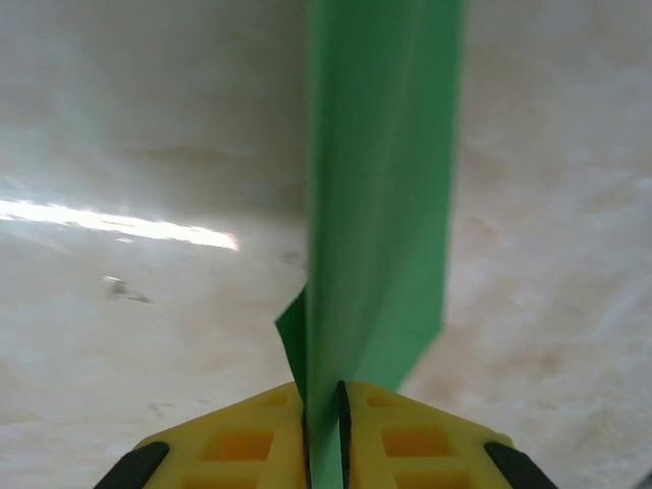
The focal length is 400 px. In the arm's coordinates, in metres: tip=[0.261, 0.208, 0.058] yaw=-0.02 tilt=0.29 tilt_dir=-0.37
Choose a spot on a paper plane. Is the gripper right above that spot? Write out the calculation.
Paper plane: at (382, 183)
Spot straight below the gripper: (285, 276)
Offset right in the picture: about 0.032 m
Offset up in the picture: about 0.031 m
Picture right, in the arm's axes = (cos(yaw), sin(yaw)) = (cos(-0.02), sin(-0.02)) = (1.000, -0.020)
Picture up, in the arm's axes = (-sin(yaw), cos(yaw)) = (0.020, 1.000)
Move = offset right * picture right + offset up * picture up = 0.032 * (1.000, -0.020) + 0.031 * (0.020, 1.000) = (0.033, 0.030) m
New position = tip + move = (0.261, 0.208) + (0.033, 0.030) = (0.294, 0.238) m
Length of the move = sqrt(0.033^2 + 0.030^2) = 0.045 m
Lined up (within 0.02 m)? 0.045 >= 0.02, so no
